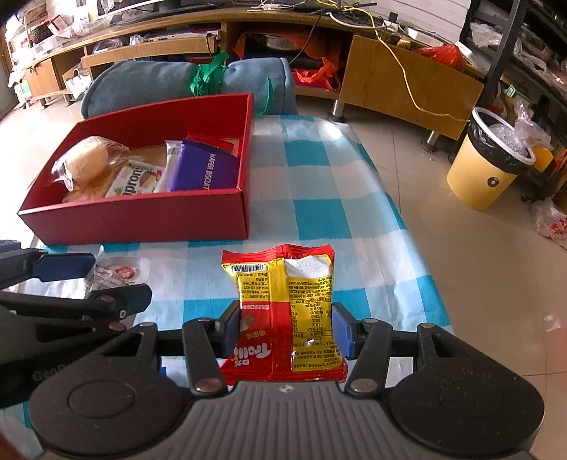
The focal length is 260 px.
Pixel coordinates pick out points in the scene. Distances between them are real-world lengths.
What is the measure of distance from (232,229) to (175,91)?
0.267m

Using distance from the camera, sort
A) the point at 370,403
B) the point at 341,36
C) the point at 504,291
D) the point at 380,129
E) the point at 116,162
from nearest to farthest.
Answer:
the point at 370,403
the point at 116,162
the point at 504,291
the point at 341,36
the point at 380,129

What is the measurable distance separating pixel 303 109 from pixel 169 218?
0.844m

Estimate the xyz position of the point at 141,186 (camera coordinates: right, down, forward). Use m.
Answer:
(-0.161, -0.068, 0.260)

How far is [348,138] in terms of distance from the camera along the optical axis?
0.347 metres

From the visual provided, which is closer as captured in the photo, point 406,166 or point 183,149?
point 183,149

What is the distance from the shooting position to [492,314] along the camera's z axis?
20.77 inches

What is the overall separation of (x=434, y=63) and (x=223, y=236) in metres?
0.740

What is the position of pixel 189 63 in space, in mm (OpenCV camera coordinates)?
(-177, -339, 379)

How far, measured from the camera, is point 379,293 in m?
0.236

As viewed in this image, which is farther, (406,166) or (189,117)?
(406,166)

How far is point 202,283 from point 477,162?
0.789m

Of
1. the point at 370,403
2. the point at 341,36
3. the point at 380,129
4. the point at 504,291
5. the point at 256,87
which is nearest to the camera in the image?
the point at 370,403

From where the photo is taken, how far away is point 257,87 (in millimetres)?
351

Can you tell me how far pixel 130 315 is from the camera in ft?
0.413

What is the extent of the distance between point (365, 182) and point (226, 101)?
20.3 centimetres

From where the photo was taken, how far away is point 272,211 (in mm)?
277

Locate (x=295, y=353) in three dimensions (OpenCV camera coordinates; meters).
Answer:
(0.005, 0.054, 0.126)

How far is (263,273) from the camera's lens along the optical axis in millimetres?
143

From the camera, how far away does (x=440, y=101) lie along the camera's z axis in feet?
1.967

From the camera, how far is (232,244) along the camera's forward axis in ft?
0.831

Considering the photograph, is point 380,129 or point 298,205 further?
point 380,129

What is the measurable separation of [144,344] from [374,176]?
303 mm
